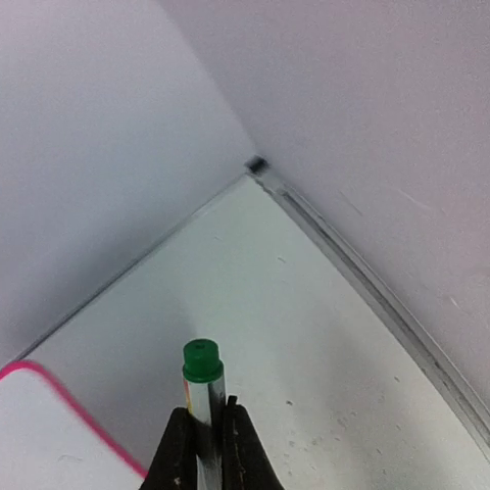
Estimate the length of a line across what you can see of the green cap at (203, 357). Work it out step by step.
Real size ≈ 1.1 cm
Edges: (203, 339), (203, 382)
Apparent size = 382 - 339 = 43 px
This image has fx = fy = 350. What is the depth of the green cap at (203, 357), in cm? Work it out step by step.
Depth = focal length × real size / apparent size = 350 × 1.1 / 43 = 9.0 cm
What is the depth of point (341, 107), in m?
0.252
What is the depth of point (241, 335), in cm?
47.0
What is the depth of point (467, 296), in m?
0.217
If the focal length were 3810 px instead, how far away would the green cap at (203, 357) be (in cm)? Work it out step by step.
Depth = focal length × real size / apparent size = 3810 × 1.1 / 43 = 97.5 cm
